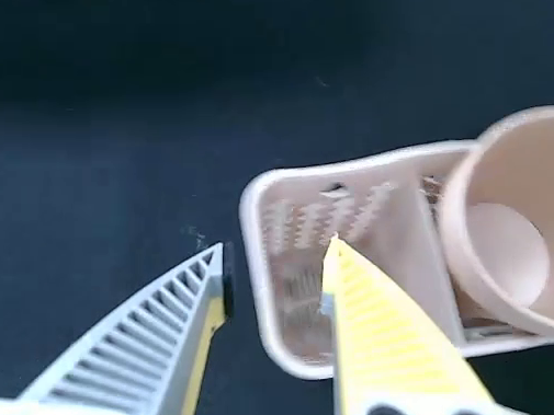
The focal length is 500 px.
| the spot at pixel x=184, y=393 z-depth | 9.6 cm |
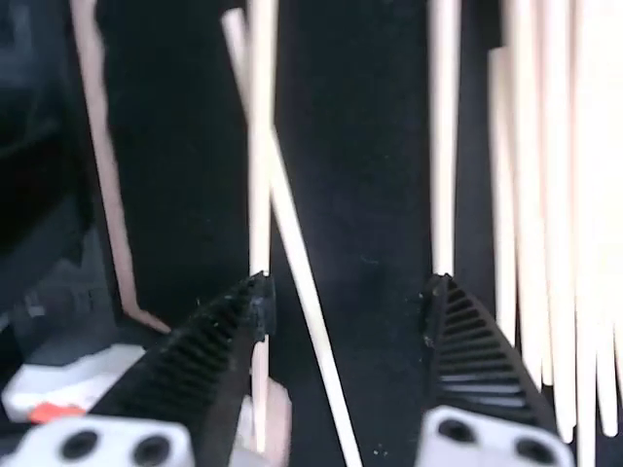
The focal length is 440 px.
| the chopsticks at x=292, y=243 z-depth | 14.0 cm |
